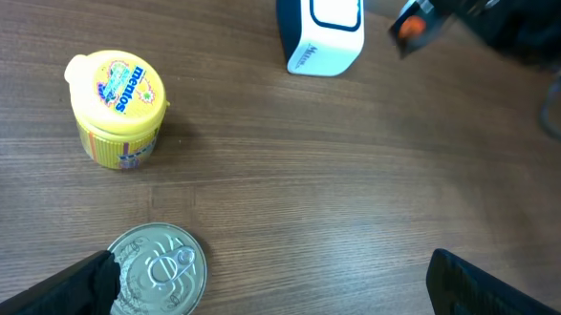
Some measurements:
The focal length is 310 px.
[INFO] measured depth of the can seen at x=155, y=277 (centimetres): 22.1
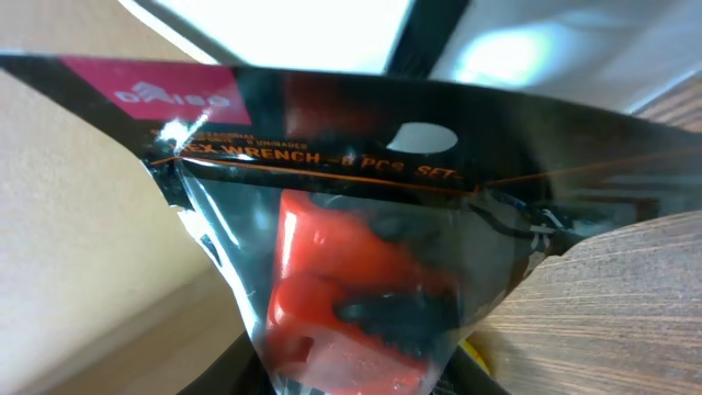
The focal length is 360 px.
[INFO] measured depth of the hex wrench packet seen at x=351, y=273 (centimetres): 6.2
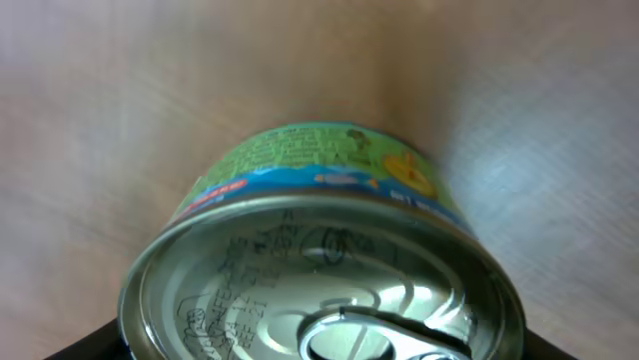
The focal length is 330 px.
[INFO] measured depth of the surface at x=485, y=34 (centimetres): 6.1
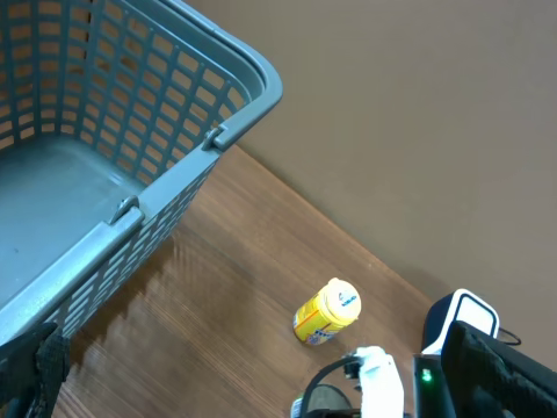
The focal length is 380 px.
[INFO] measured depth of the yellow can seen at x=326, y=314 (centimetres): 47.9
